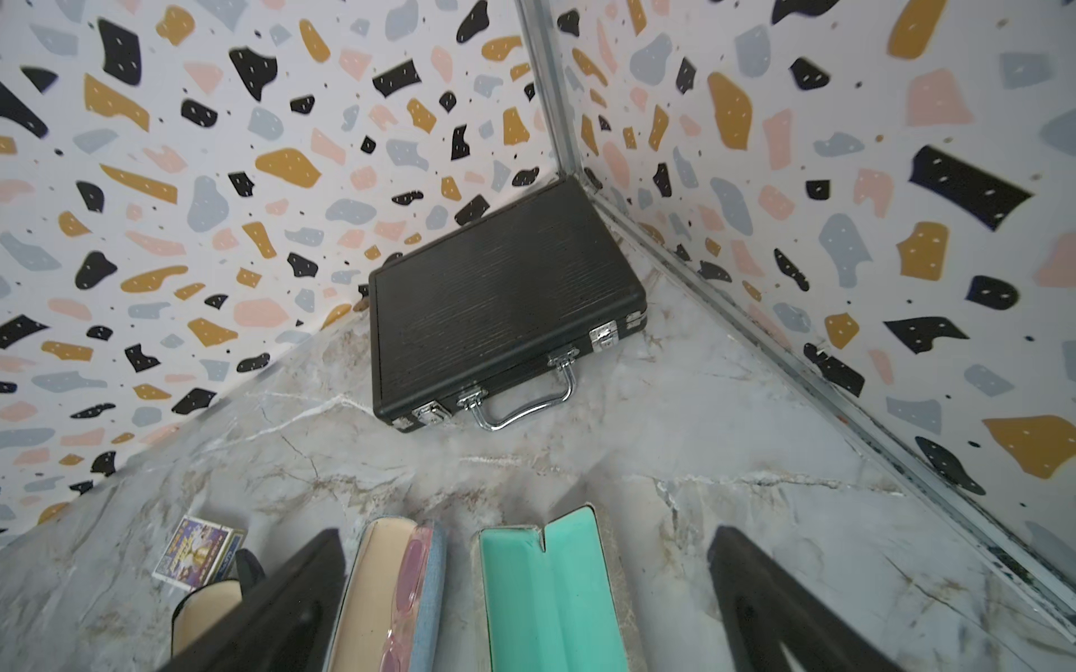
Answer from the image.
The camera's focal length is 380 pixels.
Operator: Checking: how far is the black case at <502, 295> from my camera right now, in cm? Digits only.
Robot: 40.9
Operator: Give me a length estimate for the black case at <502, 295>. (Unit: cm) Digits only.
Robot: 28.9
